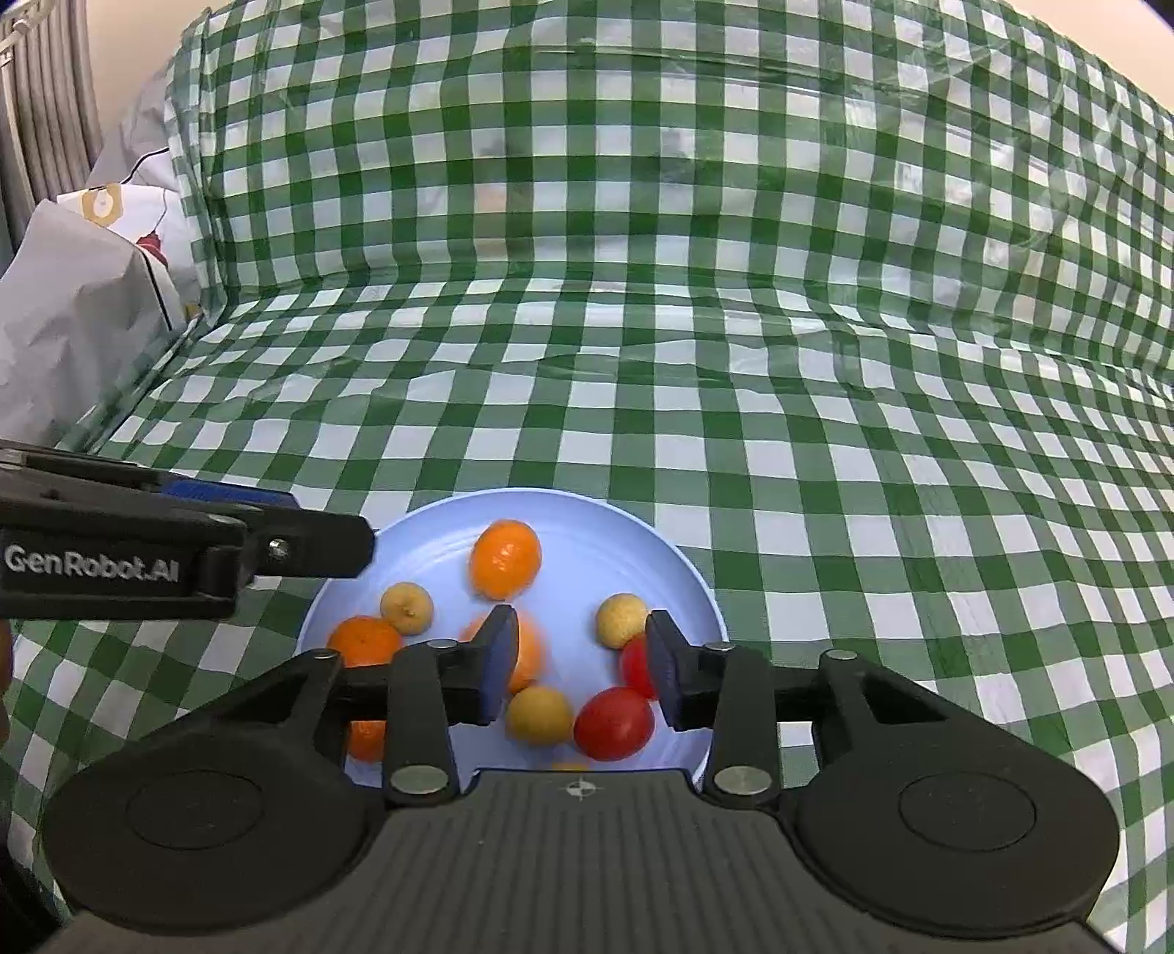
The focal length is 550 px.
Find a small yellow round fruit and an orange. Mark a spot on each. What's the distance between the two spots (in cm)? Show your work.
Small yellow round fruit: pixel (621, 617), depth ~ 24.9 cm
Orange: pixel (507, 555), depth ~ 26.6 cm
Offset across the image ~ 6.1 cm
Depth offset = 26.6 - 24.9 = 1.7 cm
Distance = sqrt(offset across the image**2 + depth offset**2) = sqrt(6.1**2 + 1.7**2) = 6.3 cm
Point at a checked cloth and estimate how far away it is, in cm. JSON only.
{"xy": [813, 286], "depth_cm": 51.5}
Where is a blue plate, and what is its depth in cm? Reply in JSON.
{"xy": [596, 551], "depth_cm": 29.2}
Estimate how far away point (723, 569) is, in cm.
29.9
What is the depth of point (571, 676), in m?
0.248
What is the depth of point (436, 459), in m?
0.358
